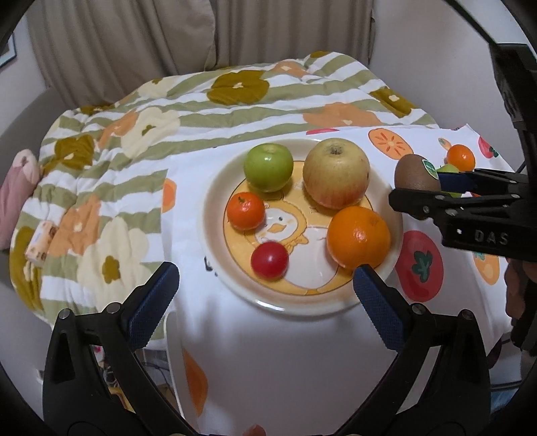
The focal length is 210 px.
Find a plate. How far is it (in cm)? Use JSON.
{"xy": [214, 234], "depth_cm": 18.5}
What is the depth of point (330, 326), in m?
0.151
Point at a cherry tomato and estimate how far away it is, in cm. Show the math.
Location: (269, 261)
Opposite edges: (263, 279), (276, 241)
Size in pixels = sqrt((276 - 263)^2 + (279 - 241)^2) = 40 px
Physical size: about 3.3 cm
Distance from the camera = focal length * physical size / size in pixels = 210 * 3.3 / 40 = 17.3 cm
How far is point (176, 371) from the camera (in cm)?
10.5
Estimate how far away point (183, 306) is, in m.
0.161
